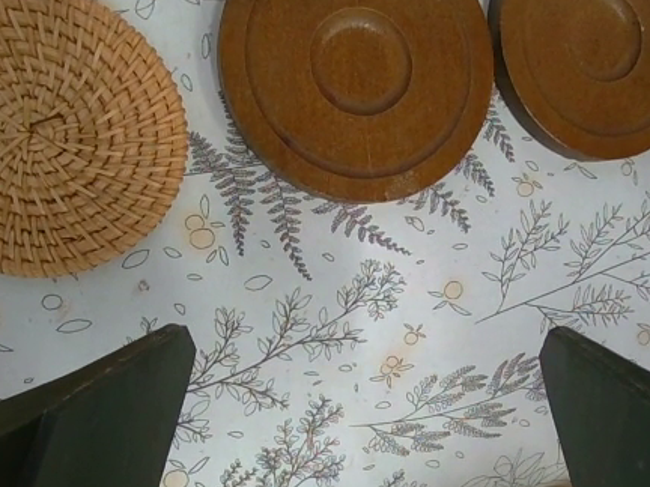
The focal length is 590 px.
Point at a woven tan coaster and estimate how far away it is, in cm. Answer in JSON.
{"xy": [39, 114], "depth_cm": 19.3}
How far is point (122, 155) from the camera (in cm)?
20.2
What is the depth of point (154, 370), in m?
0.127
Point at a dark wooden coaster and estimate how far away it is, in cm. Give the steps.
Location: (357, 57)
Opposite edges: (218, 56), (491, 56)
Size in the image = 491 - 218 = 273 px
Real size ≈ 10.7 cm
Distance = focal length * real size / size in the image = 590 * 10.7 / 273 = 23.1 cm
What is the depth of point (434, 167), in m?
0.233
